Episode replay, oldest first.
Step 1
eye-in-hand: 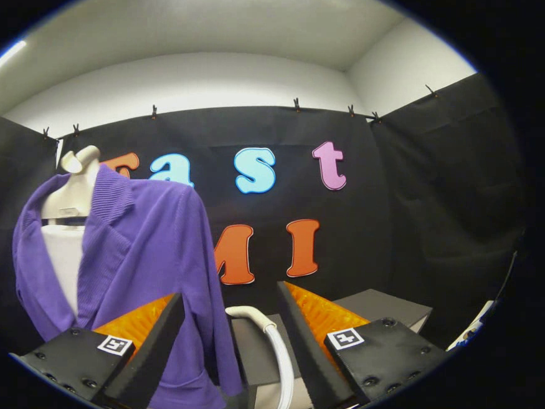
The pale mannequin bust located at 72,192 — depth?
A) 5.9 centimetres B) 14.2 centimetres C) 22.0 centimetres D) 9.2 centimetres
C)

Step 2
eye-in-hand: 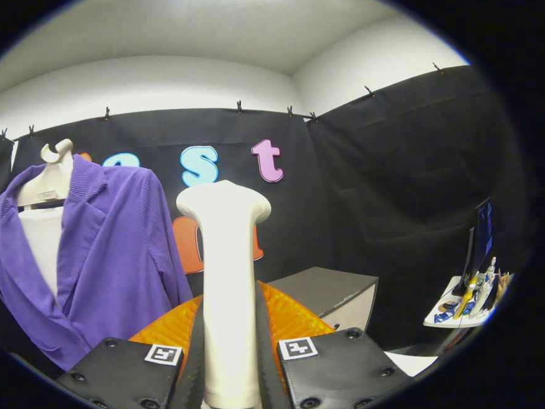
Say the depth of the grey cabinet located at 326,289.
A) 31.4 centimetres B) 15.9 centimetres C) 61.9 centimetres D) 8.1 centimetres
C)

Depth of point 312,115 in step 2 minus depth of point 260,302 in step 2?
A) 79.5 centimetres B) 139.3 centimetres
B)

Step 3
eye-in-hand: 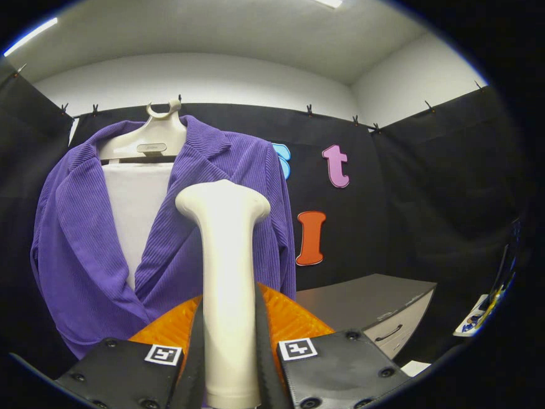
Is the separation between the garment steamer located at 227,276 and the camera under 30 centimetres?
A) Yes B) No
A)

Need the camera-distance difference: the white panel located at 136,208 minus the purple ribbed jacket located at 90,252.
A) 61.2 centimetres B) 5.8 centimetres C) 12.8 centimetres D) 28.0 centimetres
B)

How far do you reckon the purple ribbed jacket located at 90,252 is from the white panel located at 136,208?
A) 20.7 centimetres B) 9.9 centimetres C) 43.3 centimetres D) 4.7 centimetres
B)

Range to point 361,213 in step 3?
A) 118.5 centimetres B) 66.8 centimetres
A)

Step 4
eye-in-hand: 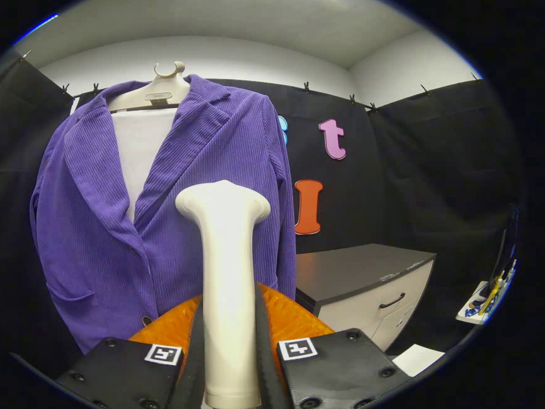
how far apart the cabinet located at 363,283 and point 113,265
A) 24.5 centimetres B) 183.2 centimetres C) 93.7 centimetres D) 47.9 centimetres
D)

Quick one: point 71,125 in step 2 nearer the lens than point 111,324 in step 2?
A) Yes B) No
B)

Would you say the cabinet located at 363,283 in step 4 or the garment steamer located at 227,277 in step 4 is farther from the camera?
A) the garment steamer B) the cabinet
B)

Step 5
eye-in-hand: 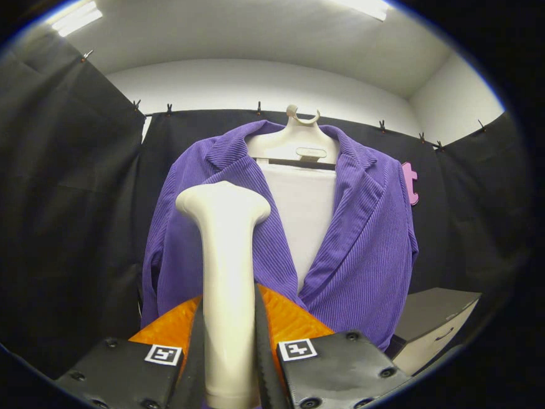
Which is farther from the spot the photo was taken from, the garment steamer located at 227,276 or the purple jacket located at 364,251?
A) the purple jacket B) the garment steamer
A)

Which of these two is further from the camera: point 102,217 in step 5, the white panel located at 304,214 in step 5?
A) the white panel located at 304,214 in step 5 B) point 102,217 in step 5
B)

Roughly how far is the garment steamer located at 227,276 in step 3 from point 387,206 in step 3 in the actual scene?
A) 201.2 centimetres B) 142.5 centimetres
B)

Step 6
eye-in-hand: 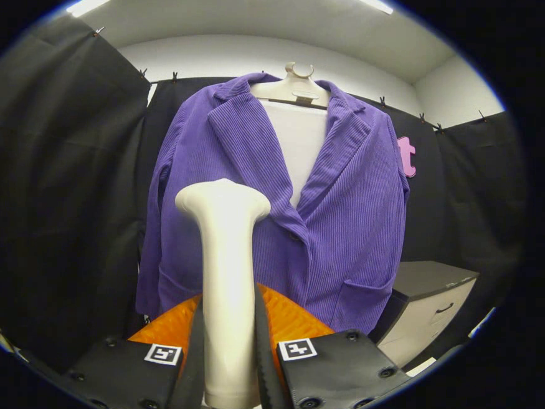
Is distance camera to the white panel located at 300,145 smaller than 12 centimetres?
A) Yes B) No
B)

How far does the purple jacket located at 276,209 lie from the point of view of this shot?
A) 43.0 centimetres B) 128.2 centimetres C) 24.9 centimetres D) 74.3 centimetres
C)

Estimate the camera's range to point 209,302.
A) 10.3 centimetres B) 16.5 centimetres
A)

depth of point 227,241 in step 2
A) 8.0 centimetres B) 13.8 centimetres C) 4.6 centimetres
B)

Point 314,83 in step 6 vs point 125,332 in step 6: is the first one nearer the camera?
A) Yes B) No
A)

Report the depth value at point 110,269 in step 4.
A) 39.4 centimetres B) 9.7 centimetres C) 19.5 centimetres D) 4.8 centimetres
C)

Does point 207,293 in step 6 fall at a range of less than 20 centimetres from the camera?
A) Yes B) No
A)

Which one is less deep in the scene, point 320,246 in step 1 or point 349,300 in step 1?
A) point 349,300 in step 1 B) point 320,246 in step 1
A)

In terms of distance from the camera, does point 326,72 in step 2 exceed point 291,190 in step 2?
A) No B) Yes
B)

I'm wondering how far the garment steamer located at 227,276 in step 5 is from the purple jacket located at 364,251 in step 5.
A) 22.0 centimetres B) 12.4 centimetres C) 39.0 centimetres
A)

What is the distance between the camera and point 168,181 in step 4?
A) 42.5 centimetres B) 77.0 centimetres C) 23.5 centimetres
C)

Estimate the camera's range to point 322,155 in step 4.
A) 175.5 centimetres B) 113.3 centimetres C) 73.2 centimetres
B)

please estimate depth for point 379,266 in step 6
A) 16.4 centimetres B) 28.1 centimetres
B)

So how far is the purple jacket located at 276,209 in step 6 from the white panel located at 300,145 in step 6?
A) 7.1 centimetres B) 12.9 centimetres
B)

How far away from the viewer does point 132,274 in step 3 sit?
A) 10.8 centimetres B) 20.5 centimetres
B)

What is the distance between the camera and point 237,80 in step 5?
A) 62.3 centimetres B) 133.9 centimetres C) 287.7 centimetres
B)

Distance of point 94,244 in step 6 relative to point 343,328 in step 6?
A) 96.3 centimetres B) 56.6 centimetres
A)

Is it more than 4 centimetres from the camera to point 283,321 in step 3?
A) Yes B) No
A)

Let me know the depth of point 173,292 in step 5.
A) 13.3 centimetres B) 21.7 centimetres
B)

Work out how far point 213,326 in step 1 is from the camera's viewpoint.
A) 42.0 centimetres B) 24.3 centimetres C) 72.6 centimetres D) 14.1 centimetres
B)

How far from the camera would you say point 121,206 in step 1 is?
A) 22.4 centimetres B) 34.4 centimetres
A)

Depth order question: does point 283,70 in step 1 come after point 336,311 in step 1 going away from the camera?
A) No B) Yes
B)

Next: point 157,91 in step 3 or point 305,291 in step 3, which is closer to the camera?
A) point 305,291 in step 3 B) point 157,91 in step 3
A)

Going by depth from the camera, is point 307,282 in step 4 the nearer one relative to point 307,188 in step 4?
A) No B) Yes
B)

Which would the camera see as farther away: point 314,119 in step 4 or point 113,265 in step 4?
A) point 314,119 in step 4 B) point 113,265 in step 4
A)

